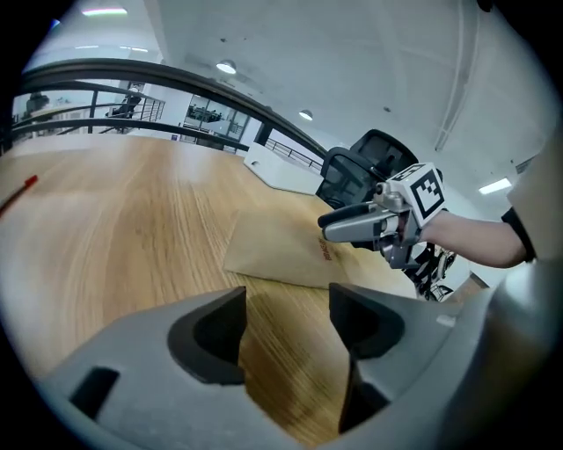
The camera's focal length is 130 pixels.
Q1. What's the range from the camera to pixel (352,214)? Roughly is fine. Spell it out.
A1. twenty-three centimetres

Q2. Not the pixel distance, the real one: how far is pixel (269,266) from pixel (352,214)? Roughly is fine. Spell it out.
A2. eighteen centimetres

Q3. I'd like the distance from the camera to pixel (311,185). Roughly is fine. Spell it out.
A3. forty-nine centimetres

